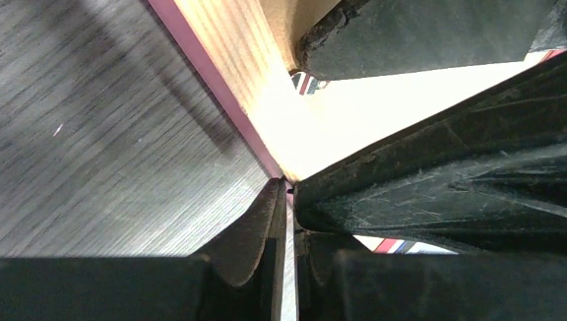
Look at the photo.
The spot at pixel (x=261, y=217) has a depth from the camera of 10.6 centimetres.
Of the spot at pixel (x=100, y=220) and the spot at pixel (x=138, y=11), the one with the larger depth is the spot at pixel (x=100, y=220).
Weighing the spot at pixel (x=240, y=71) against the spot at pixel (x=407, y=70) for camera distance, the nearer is the spot at pixel (x=240, y=71).
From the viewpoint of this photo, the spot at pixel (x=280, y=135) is 11.9 centimetres away.
